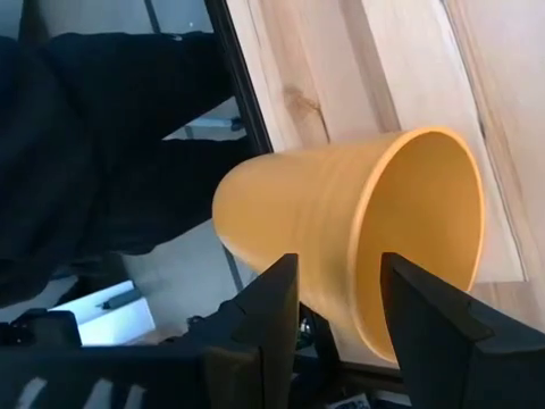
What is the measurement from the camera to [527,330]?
0.06m

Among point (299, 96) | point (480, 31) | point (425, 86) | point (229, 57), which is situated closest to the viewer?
point (480, 31)

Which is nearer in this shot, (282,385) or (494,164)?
(282,385)

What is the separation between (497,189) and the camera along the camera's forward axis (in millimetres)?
157

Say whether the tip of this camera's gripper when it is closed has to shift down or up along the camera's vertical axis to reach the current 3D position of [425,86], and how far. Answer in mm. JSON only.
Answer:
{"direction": "up", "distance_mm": 75}

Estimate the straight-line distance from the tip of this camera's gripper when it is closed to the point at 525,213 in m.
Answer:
0.10

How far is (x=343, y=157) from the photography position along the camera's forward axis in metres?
0.13

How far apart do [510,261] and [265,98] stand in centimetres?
17.5

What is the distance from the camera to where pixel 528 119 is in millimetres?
141

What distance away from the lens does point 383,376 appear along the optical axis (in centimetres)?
21.9

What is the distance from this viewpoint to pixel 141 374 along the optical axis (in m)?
0.04

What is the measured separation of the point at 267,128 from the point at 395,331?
0.19m

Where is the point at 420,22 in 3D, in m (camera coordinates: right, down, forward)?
(0.068, -0.084, 0.163)

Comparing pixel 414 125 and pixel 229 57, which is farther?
pixel 229 57

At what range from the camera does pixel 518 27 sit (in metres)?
0.14

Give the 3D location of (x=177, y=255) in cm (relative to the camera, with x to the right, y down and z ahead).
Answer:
(-56.6, 30.6, 229.9)

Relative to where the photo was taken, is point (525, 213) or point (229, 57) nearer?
point (525, 213)

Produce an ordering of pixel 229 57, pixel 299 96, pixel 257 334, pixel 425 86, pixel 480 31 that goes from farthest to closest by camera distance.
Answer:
pixel 229 57
pixel 299 96
pixel 425 86
pixel 480 31
pixel 257 334

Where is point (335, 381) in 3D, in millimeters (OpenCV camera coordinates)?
(45, 124, 255)

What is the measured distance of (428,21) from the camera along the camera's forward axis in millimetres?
161

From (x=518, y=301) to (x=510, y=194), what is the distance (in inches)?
2.04

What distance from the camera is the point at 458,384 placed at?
0.06 metres

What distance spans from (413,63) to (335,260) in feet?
0.37

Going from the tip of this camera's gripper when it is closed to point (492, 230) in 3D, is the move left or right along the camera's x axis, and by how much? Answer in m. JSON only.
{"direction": "right", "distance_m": 0.082}

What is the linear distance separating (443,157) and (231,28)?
17.4cm

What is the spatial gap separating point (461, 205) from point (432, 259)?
3.0 cm

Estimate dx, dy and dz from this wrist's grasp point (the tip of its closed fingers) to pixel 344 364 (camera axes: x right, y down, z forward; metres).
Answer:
(0.029, 0.092, 0.144)
